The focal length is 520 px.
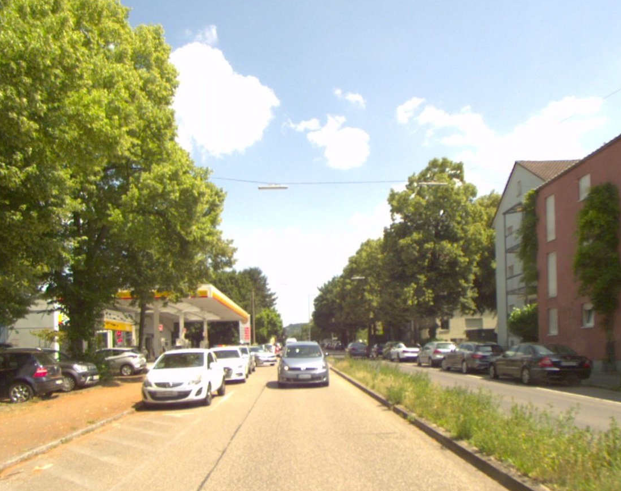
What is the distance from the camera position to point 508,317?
34.2 metres

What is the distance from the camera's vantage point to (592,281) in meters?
21.2

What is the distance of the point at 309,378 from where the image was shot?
17066 mm

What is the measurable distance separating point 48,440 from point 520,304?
108 feet

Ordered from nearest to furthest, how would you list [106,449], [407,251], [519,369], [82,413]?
[106,449] → [82,413] → [519,369] → [407,251]

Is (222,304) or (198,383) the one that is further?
(222,304)

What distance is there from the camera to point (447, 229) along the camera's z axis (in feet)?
143

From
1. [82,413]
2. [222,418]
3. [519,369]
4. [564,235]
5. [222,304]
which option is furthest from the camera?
[222,304]

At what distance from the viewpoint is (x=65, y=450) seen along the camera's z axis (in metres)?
8.09

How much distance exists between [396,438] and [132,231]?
13.0 meters

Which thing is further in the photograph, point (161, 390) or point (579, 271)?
point (579, 271)

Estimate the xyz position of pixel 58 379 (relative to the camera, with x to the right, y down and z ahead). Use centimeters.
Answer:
(-726, 382, 1413)

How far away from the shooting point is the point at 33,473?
6.65 m

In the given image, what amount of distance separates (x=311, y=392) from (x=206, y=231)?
824cm

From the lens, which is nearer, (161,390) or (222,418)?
(222,418)

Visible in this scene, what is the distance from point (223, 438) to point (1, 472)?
3455mm

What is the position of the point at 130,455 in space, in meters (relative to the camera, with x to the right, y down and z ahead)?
(-2.83, 3.25, 7.52)

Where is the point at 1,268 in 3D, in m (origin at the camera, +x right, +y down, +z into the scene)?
(-7.46, 0.56, 12.30)

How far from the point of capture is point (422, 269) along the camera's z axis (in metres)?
41.8

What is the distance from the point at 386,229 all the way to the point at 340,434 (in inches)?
1579

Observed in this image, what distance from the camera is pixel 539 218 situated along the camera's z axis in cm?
2770

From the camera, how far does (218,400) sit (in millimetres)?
14655

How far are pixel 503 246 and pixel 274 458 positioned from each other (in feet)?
117
